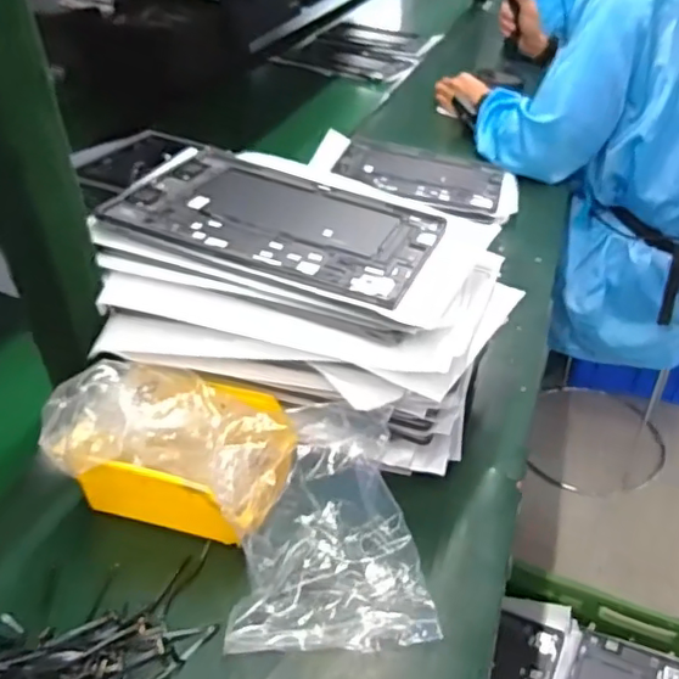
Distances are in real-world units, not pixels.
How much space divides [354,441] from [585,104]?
765 mm

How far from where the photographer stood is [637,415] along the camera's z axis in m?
1.546

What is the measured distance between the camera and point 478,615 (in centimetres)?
47.5

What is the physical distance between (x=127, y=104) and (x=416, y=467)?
3.430 feet

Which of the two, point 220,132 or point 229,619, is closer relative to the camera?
point 229,619

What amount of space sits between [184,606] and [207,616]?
19 millimetres

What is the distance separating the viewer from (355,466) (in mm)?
510

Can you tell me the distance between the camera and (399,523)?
0.505 meters

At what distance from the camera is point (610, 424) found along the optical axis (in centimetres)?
157.8

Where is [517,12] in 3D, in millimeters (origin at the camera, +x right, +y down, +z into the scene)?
(379, -681, 1415)

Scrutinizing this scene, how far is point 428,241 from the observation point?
61.0 centimetres

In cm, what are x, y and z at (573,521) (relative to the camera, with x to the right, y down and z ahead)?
(49.9, 38.8, 137.3)

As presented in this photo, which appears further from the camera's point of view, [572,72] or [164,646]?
[572,72]

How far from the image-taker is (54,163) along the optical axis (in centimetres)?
49.9

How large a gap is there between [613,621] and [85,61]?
51.03 inches

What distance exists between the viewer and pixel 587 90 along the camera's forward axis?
39.81 inches

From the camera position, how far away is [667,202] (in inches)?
42.47

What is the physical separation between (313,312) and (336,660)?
0.255 metres

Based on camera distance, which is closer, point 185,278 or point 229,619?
point 229,619

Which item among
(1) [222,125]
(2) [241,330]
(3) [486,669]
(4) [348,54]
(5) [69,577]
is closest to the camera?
(3) [486,669]

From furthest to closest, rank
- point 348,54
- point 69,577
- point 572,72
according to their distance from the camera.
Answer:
1. point 348,54
2. point 572,72
3. point 69,577

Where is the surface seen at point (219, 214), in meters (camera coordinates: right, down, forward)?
(-0.097, -0.106, 0.621)

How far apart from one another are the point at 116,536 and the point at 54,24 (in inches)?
40.26
